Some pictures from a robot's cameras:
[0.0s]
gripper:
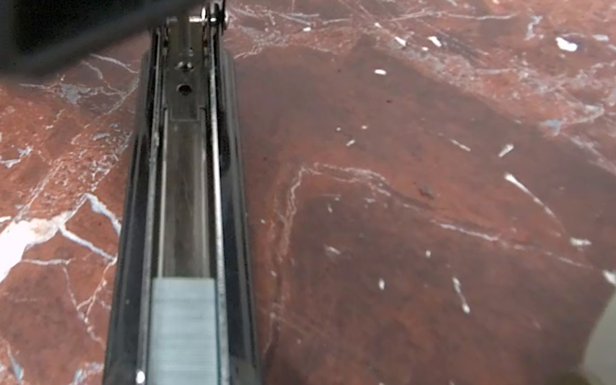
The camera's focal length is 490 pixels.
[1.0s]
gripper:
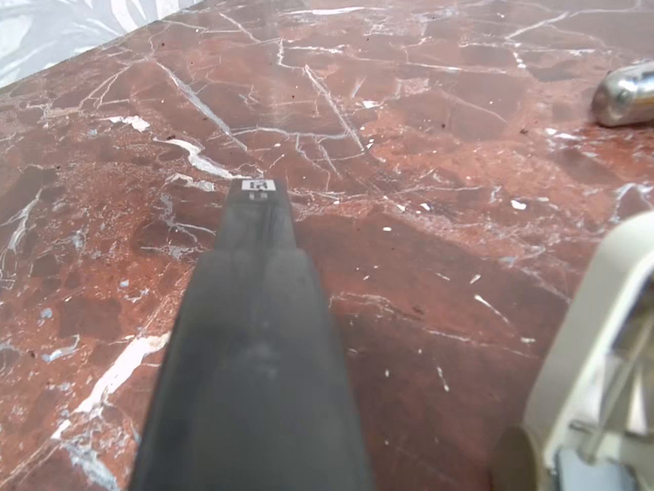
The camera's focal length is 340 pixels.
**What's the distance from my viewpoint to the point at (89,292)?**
15 centimetres

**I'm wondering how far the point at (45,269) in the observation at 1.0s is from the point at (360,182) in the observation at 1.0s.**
18 centimetres

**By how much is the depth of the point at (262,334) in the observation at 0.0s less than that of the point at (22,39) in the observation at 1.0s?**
24 centimetres

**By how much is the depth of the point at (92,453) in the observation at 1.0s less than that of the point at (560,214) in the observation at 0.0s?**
5 centimetres

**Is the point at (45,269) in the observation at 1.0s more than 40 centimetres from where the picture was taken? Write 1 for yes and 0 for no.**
0

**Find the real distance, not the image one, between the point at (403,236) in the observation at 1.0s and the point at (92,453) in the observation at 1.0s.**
15 centimetres

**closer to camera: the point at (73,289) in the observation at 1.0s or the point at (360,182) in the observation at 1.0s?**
the point at (73,289) in the observation at 1.0s

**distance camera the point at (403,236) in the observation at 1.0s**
18 centimetres

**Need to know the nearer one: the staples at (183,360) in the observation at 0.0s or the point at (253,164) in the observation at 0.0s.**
the staples at (183,360) in the observation at 0.0s

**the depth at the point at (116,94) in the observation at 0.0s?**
16 centimetres

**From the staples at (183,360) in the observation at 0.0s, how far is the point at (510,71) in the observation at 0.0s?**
15 centimetres

